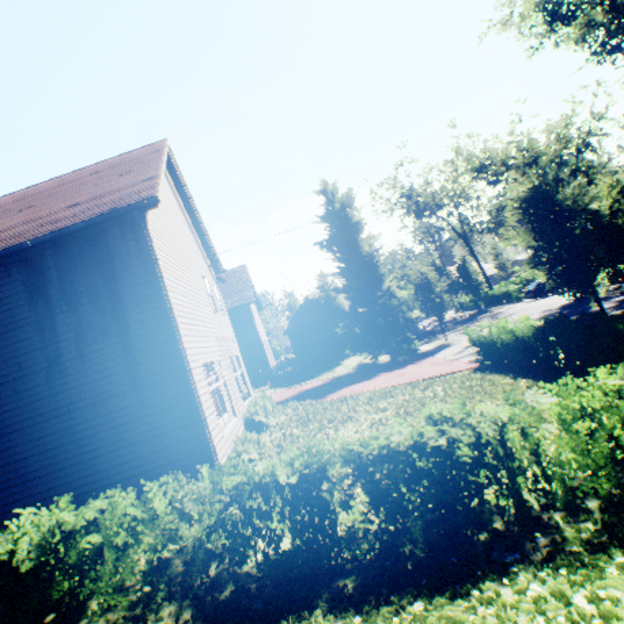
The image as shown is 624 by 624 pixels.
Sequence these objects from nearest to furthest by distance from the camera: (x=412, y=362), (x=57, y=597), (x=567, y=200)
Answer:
(x=57, y=597) < (x=567, y=200) < (x=412, y=362)

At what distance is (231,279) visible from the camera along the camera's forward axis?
4186cm

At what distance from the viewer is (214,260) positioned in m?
20.2

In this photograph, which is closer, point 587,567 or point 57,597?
point 587,567

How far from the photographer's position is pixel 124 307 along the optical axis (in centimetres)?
1021

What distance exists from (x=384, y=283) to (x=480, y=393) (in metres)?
18.7

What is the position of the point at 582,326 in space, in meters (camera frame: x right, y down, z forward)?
(7.53, 0.32, 13.28)

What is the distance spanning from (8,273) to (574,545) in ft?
39.5

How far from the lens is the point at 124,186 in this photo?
38.2ft

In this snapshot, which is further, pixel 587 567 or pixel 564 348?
pixel 564 348

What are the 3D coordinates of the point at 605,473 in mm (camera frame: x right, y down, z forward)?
(3740, 2030, 6333)

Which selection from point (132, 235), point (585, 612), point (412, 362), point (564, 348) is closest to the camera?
point (585, 612)

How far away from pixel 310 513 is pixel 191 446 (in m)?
4.75

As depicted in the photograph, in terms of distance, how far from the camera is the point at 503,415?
6.92 meters

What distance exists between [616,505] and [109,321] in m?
9.86

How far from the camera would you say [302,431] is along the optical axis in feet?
42.9

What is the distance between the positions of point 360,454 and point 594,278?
14.6 metres

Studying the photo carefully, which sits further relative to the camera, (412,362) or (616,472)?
(412,362)

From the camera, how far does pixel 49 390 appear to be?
1001 cm

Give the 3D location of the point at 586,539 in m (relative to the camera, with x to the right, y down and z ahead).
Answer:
(3.13, 2.58, 5.74)

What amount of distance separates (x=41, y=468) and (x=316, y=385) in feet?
65.6

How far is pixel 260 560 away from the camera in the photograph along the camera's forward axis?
642cm

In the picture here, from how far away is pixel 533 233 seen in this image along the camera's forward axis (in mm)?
17223
